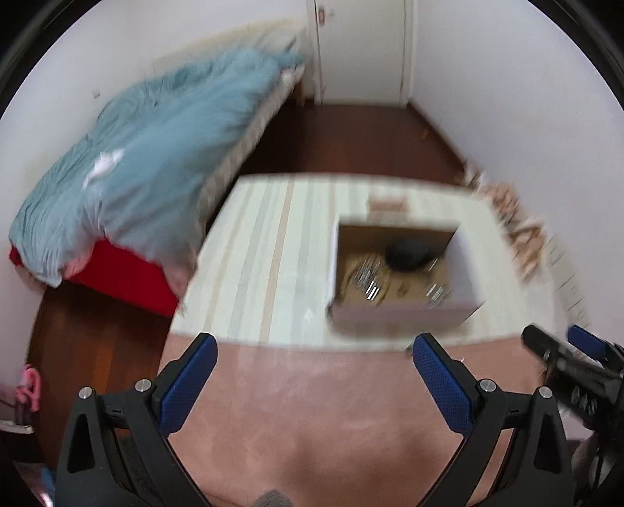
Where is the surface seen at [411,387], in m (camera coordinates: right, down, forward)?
(0.117, 0.147, 0.243)

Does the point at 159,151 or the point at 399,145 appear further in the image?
the point at 399,145

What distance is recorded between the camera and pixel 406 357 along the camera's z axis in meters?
0.265

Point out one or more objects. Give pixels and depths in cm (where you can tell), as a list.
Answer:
- black pouch (408, 254): 29.5 cm
- blue duvet (148, 175): 33.1 cm
- open cardboard box (405, 318): 25.7 cm
- door (359, 46)
- striped table (265, 249): 37.5 cm

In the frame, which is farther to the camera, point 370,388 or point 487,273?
point 487,273

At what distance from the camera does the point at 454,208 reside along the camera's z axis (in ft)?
1.340

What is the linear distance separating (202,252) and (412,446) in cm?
42.5

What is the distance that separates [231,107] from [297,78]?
116.3 centimetres

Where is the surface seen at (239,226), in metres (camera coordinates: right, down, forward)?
(-0.133, -0.067, 0.409)

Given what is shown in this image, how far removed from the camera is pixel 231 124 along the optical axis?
0.531 metres

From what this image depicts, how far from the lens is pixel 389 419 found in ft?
0.733

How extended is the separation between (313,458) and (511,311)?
1.156 ft

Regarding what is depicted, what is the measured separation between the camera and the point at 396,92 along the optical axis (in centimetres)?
180.9

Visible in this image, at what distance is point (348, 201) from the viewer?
42.7 centimetres

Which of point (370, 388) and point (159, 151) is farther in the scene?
point (159, 151)

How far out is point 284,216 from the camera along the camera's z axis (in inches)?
16.38

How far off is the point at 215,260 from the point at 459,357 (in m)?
0.391

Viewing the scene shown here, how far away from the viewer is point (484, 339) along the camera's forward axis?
10.34 inches
